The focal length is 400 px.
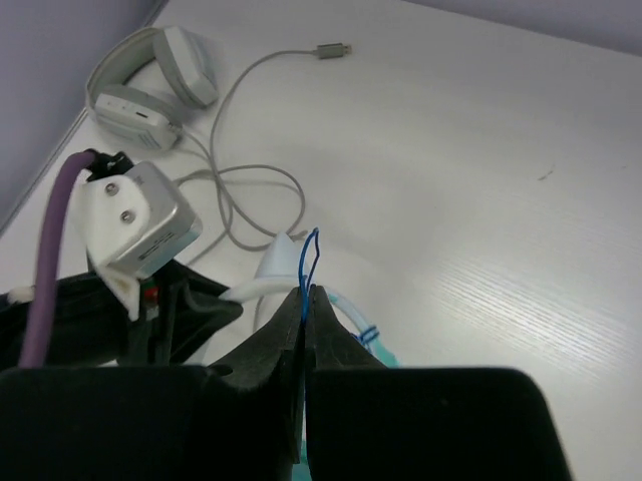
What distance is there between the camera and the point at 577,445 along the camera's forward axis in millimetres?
364

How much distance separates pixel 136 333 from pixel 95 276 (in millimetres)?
42

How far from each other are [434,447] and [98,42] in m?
0.82

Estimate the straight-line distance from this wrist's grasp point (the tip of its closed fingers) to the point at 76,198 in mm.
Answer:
120

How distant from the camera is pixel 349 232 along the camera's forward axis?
474 millimetres

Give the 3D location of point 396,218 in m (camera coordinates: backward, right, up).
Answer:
(-0.467, 0.087, 0.029)

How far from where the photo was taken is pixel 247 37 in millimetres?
601

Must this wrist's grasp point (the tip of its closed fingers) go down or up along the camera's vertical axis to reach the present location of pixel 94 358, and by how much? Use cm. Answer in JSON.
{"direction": "down", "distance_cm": 4.5}

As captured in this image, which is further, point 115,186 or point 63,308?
point 63,308

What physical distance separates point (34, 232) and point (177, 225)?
0.54 meters

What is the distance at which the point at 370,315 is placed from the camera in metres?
0.44

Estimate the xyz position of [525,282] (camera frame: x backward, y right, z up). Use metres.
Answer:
(-0.416, 0.214, -0.041)

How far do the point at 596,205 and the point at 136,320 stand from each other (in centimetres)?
45.6

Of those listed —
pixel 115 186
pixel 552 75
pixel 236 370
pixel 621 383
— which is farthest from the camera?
pixel 552 75

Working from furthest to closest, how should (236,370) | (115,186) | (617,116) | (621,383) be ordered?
(617,116) > (621,383) > (115,186) > (236,370)

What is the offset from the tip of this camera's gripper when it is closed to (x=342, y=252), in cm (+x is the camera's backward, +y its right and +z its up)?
(-32.0, 2.8, 0.9)

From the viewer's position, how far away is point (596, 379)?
0.38m

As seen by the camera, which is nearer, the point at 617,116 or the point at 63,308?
the point at 63,308

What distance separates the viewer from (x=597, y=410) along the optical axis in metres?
0.37

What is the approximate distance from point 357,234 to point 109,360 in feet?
1.00

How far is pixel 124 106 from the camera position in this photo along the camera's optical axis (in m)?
0.49

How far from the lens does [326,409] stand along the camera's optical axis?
31mm

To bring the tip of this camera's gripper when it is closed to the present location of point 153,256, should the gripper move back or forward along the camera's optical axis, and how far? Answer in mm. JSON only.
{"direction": "forward", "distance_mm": 32}

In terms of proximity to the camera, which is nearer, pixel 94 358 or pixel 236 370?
pixel 236 370

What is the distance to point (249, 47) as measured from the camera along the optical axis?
1.949 ft

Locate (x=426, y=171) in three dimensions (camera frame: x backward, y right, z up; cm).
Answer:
(-47.6, 12.5, 8.6)

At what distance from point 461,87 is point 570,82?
0.12 meters
